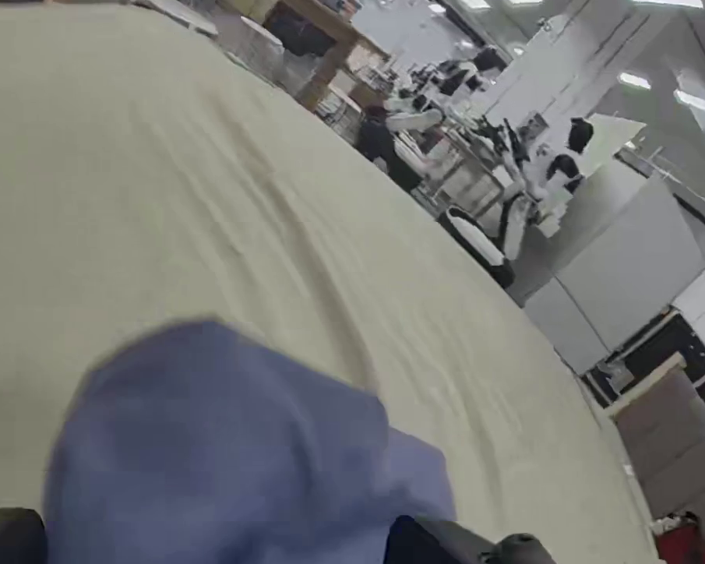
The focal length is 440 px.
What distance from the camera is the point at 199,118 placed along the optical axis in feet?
1.58

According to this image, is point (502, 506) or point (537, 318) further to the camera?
point (537, 318)

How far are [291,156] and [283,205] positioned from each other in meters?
0.19

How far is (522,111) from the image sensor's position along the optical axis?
5.63 m

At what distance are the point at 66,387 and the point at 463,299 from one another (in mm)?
685

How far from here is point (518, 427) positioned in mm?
551

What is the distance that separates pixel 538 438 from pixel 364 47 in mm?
1580

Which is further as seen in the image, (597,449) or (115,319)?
(597,449)

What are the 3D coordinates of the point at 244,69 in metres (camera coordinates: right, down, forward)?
(-0.214, -0.480, 0.908)

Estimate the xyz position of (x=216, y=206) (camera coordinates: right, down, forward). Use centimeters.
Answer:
(-11.1, -6.4, 35.3)

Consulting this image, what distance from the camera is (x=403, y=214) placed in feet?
2.92

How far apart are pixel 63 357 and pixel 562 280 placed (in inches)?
147.95

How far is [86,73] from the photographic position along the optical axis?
0.37m

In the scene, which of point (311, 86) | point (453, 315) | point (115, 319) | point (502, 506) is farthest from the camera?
point (311, 86)

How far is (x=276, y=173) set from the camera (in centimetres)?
52.0

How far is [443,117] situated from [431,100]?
0.18 meters

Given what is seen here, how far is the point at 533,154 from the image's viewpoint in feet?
9.71

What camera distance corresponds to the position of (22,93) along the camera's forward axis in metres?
0.27

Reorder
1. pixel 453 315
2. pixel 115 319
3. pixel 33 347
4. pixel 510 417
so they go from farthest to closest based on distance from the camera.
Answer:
1. pixel 453 315
2. pixel 510 417
3. pixel 115 319
4. pixel 33 347

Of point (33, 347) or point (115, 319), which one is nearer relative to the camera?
point (33, 347)

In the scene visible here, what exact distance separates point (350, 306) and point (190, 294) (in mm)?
180

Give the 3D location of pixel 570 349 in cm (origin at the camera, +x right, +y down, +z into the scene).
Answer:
(194.7, 52.9, 367.4)

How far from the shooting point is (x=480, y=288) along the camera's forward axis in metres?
0.97
